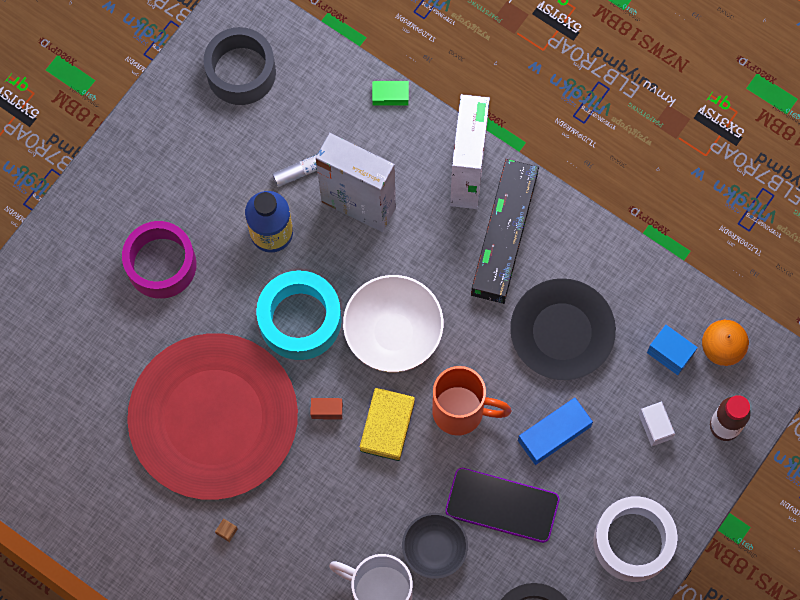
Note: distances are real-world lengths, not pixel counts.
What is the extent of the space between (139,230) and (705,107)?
117.6 centimetres

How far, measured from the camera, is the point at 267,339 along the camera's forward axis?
2.729 metres

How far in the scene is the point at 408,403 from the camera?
271.7 centimetres

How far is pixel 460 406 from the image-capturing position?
8.988 feet

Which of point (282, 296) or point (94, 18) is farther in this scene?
point (94, 18)

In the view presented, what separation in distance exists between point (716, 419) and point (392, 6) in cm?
119.4

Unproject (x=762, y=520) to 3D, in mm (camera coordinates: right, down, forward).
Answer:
(591, 360, 3306)

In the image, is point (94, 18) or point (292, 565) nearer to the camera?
point (292, 565)

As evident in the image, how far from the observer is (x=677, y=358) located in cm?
271.7

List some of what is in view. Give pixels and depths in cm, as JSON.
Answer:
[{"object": "block", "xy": [671, 349], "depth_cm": 272.0}]

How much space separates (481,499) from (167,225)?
1.859 ft

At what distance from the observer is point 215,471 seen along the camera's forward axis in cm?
271.4

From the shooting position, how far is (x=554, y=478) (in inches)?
106.90

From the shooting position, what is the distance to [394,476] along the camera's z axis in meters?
2.718

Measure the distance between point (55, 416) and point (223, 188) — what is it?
1.289 feet

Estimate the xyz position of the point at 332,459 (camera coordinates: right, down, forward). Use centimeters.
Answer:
(-9.1, 21.4, 272.5)

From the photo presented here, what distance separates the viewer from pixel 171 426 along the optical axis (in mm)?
2735
